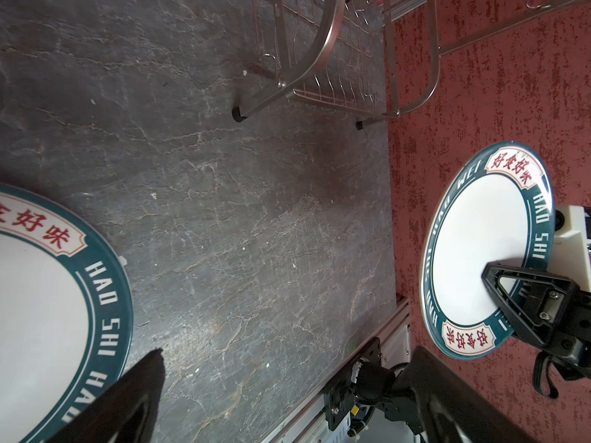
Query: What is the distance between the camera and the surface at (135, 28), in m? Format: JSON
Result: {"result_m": 0.21}
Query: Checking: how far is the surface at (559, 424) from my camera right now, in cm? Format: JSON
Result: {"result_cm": 55}
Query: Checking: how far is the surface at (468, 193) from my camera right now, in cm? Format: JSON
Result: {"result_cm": 21}
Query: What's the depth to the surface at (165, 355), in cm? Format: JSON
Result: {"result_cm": 23}
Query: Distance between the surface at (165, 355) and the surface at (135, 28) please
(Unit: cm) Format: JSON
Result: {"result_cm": 28}
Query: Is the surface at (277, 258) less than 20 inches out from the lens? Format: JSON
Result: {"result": true}
